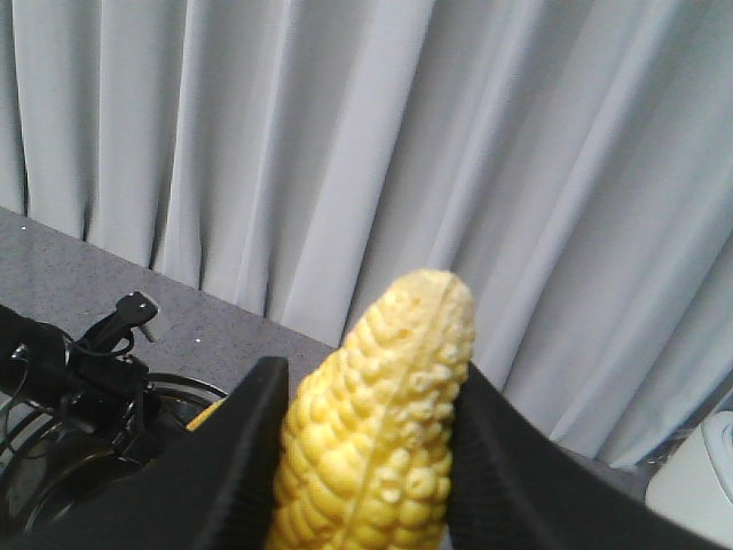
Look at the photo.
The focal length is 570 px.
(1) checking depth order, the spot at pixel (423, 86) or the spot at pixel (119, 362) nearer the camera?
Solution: The spot at pixel (119, 362).
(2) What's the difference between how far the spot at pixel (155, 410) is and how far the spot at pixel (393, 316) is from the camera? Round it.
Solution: 39 cm.
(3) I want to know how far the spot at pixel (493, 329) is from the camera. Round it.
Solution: 79 cm.
